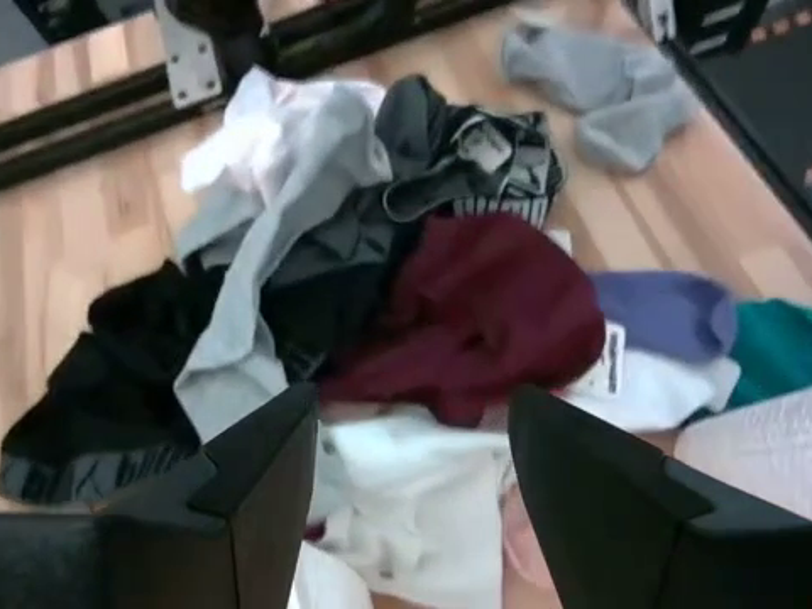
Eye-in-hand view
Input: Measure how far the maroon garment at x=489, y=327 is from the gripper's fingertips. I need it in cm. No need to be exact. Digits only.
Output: 22
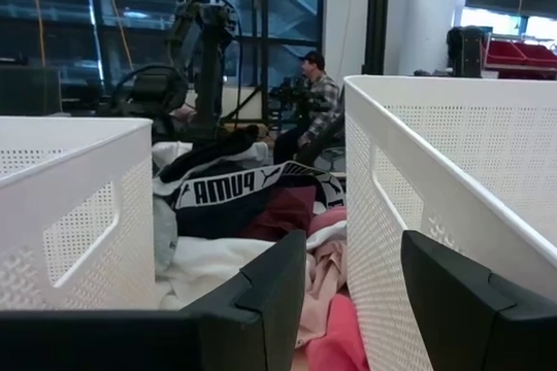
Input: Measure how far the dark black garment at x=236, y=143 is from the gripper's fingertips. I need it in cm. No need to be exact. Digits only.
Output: 42
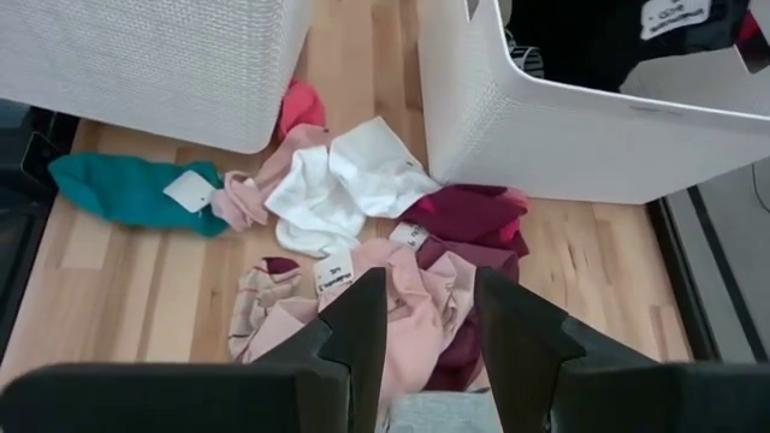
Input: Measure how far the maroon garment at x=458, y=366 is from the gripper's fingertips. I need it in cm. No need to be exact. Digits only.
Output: 30
